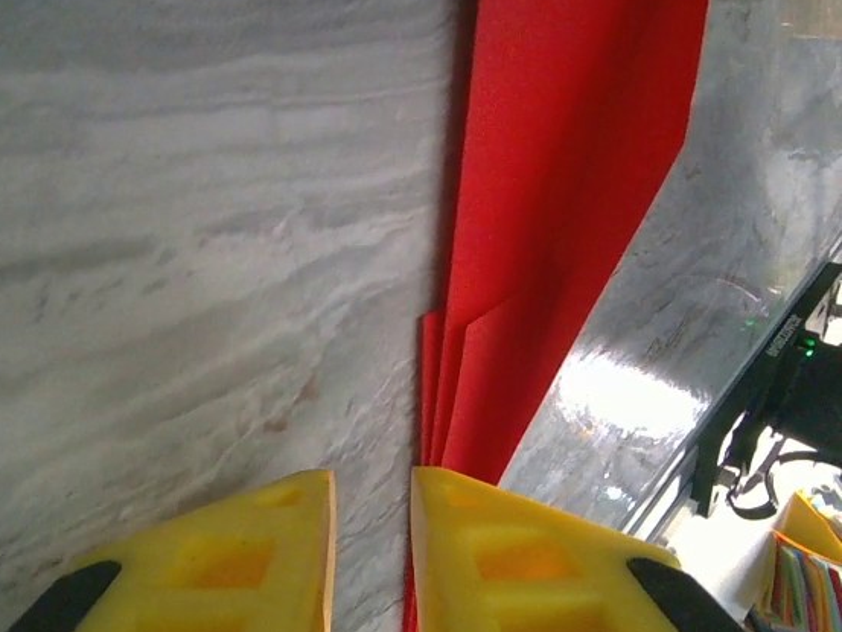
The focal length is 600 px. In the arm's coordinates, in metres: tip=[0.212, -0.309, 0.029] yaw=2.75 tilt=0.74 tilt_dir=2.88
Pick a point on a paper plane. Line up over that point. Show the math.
Paper plane: pixel (583, 139)
Spot straight below the gripper: (303, 450)
Gap right in the picture ~ 0.077 m
Gap up in the picture ~ 0.047 m
Picture right, in the arm's axes = (cos(yaw), sin(yaw)) = (cos(2.75), sin(2.75)) = (-0.924, 0.382)
Picture up, in the arm's axes = (-sin(yaw), cos(yaw)) = (-0.382, -0.924)
Move = gap right * picture right + gap up * picture up = 0.077 * (-0.924, 0.382) + 0.047 * (-0.382, -0.924) = (-0.089, -0.014) m
Target = tip + move = (0.212, -0.309) + (-0.089, -0.014) = (0.123, -0.323) m
Length of the move = sqrt((-0.089)**2 + (-0.014)**2) = 0.090 m
Already lined up (within 0.02 m)? 0.090 >= 0.02, so no
